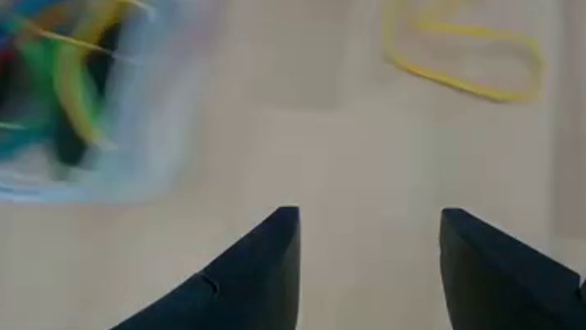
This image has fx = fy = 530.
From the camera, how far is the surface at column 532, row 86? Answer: The depth of the surface at column 532, row 86 is 23.6 cm.
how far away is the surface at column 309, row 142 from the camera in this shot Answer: Relative to the camera, the surface at column 309, row 142 sits at a depth of 24.2 cm.
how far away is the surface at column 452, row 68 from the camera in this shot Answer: The photo places the surface at column 452, row 68 at a depth of 24.1 cm.
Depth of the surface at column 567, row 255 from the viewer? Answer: The distance from the camera to the surface at column 567, row 255 is 22.1 cm.
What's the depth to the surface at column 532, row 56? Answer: The distance from the camera to the surface at column 532, row 56 is 23.8 cm.
